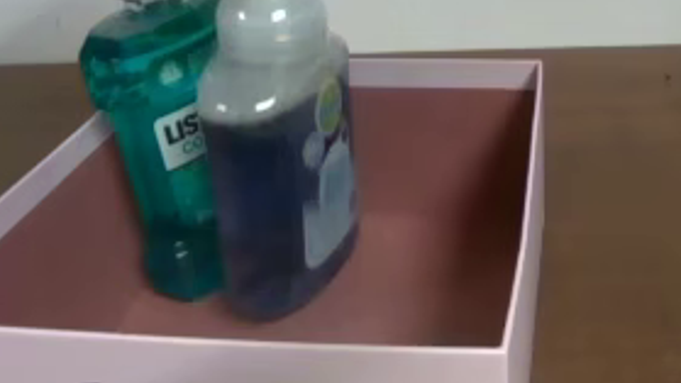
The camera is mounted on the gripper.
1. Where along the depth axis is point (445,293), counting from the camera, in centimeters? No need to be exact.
38 cm from the camera.
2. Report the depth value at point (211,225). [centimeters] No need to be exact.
Somewhere near 38 cm.
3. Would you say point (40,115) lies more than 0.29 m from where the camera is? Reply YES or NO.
YES
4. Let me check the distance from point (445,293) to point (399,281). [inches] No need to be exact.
It comes to 1 in.
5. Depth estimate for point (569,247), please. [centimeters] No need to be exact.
I'd say 39 cm.
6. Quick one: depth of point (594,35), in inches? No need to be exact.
It's roughly 23 in from the lens.
